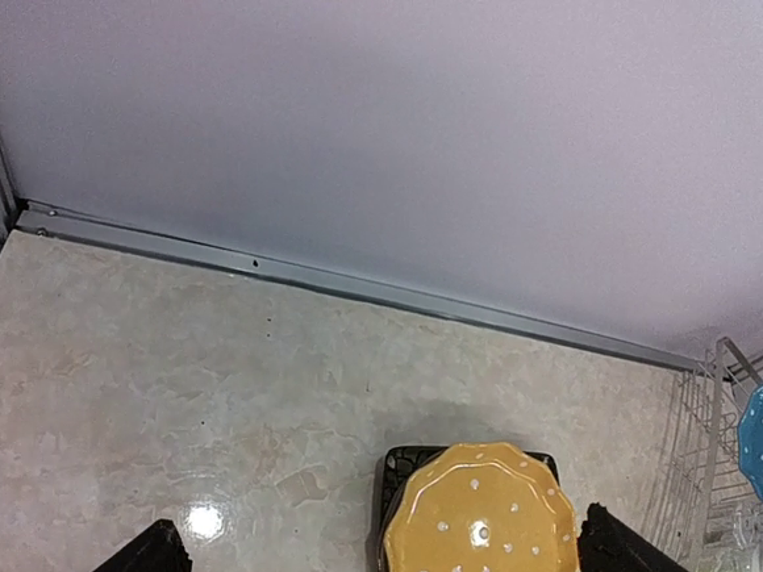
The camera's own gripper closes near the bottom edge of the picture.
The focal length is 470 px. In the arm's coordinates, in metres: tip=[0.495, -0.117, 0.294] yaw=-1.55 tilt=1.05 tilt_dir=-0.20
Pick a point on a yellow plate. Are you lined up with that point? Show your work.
Yellow plate: at (480, 533)
Going straight down, the gripper lands at: (248, 563)
Gap right in the picture ≈ 0.186 m
Gap up in the picture ≈ 0.025 m
Picture right, in the arm's axes = (cos(yaw), sin(yaw)) = (cos(-1.55), sin(-1.55)) = (0.021, -1.000)
Picture up, in the arm's axes = (-sin(yaw), cos(yaw)) = (1.000, 0.021)
Move = gap right × picture right + gap up × picture up = 0.186 × (0.021, -1.000) + 0.025 × (1.000, 0.021) = (0.029, -0.185) m
Target = tip + move = (0.495, -0.117) + (0.029, -0.185) = (0.524, -0.302) m
Length of the move = √(0.029² + (-0.185)²) = 0.187 m
Lined up (within 0.02 m)? 0.187 ≥ 0.02, so no
